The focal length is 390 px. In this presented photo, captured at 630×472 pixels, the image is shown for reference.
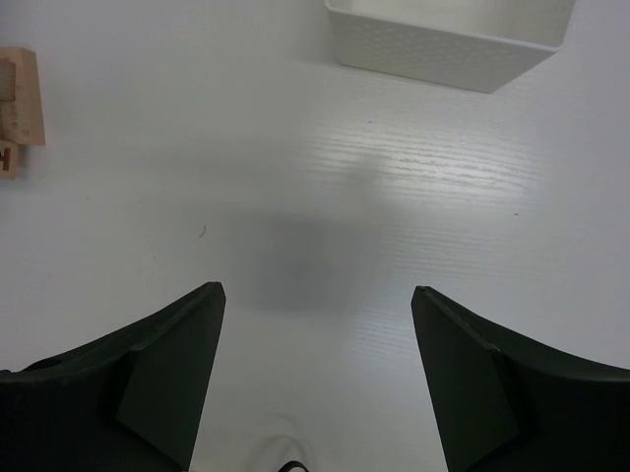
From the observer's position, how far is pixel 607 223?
0.956 ft

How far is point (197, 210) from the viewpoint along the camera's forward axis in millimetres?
323

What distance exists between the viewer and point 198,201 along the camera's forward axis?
0.321 meters

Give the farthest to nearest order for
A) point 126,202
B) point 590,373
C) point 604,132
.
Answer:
point 126,202
point 604,132
point 590,373

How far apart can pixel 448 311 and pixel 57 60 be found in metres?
0.365

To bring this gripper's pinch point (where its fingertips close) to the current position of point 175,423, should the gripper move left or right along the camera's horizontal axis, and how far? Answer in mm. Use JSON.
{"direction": "left", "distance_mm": 36}

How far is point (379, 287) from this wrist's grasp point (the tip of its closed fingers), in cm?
17.7

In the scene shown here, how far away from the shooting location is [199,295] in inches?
4.98

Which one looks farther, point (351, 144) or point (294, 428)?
point (294, 428)

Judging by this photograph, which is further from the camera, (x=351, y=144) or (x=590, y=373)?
(x=351, y=144)

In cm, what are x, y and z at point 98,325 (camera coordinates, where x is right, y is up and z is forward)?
(-20.4, -7.8, 35.1)

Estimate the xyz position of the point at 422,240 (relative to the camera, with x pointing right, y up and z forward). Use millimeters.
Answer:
(80, 0, 308)

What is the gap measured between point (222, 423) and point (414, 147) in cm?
29.6

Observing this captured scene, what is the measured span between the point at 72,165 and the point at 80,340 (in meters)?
0.160

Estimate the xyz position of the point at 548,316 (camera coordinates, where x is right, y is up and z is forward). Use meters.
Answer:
(0.182, -0.061, 0.308)

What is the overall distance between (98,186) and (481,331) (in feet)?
1.099

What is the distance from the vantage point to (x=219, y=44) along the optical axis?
29.8 centimetres

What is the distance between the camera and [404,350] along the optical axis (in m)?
0.325

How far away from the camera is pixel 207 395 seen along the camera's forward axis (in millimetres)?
351

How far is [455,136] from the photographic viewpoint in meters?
0.292

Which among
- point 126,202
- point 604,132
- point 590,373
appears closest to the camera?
point 590,373

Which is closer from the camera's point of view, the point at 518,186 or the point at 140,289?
the point at 518,186

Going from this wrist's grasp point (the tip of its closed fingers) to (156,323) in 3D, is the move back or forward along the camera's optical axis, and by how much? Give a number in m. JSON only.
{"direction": "back", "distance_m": 0.048}

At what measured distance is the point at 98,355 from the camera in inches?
3.14

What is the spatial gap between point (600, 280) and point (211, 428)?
0.356 metres

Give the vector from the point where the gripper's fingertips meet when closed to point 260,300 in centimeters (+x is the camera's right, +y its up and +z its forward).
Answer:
(-5.0, -2.9, 18.2)

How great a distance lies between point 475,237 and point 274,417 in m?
0.235
